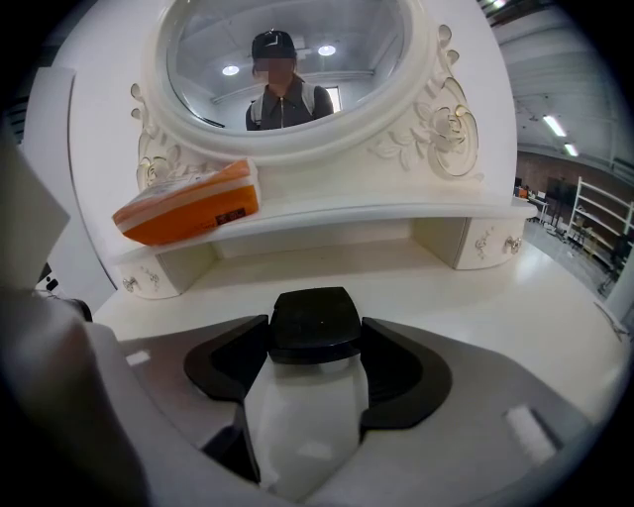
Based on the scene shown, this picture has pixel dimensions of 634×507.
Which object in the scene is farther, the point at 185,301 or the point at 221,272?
the point at 221,272

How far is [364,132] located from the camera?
16.3 cm

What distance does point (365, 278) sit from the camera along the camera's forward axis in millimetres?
172

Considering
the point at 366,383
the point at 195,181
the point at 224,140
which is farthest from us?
the point at 224,140

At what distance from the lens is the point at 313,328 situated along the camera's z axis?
0.087 meters

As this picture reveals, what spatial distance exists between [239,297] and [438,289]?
0.232m

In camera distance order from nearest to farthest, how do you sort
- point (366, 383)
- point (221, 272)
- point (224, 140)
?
point (366, 383)
point (224, 140)
point (221, 272)

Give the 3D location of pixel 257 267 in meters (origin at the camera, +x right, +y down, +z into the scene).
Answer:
(-0.092, 0.029, 0.219)

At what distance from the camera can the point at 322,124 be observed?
0.522 feet

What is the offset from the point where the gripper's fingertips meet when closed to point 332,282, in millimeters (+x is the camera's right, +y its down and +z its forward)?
(25, -13, 67)

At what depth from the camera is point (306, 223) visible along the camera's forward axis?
118 mm

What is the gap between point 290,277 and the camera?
0.191m

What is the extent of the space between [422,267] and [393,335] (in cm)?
15.0

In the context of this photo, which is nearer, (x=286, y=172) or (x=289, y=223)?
(x=289, y=223)

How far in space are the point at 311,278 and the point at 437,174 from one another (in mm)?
260

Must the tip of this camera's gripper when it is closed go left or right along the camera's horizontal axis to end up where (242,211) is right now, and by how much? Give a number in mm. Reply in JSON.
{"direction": "left", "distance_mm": 62}

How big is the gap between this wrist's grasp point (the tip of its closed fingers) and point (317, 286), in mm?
65

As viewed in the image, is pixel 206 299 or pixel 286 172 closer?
pixel 206 299

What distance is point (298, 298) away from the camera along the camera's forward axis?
107 mm

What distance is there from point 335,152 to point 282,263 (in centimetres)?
17.7

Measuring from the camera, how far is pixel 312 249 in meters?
0.250

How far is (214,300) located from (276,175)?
0.192 meters

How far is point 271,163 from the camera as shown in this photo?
184 mm

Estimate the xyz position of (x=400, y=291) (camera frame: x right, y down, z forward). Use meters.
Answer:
(0.090, 0.046, 0.145)

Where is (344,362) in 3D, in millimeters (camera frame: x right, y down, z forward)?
(22, 93, 103)

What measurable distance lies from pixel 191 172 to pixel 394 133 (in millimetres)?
324

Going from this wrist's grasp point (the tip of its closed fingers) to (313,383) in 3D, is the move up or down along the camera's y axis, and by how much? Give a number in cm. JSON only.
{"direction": "down", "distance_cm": 4.0}
